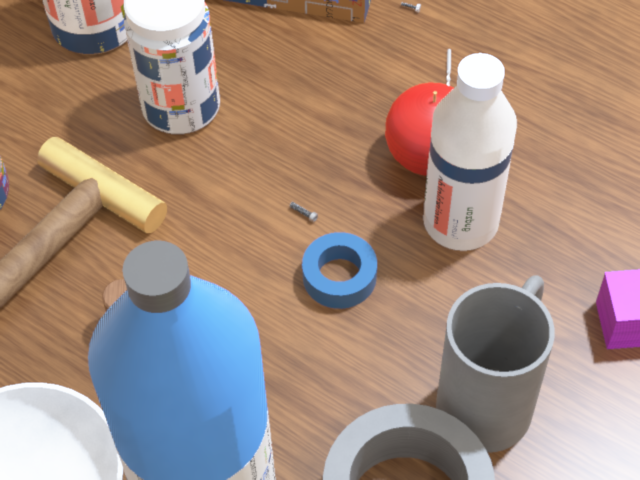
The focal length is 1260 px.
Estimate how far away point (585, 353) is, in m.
0.905
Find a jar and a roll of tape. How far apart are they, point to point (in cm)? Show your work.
Jar: at (173, 62), depth ~ 94.6 cm
Roll of tape: at (334, 251), depth ~ 94.3 cm
Offset in the image plane ~ 18.6 cm
Depth offset = 94.6 - 94.3 = 0.3 cm
Distance = sqrt(offset in the image plane**2 + depth offset**2) = sqrt(18.6**2 + 0.3**2) = 18.6 cm
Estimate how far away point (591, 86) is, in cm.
104.4
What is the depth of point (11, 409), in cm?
86.2
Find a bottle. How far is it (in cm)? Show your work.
Pixel: (469, 157)
Edges: (430, 146), (510, 157)
Size in the image = sqrt((510 - 430)**2 + (157 - 146)**2) = 81 px
Real size ~ 5.6 cm
Distance = focal length * real size / size in the image = 1260 * 5.6 / 81 = 87.1 cm
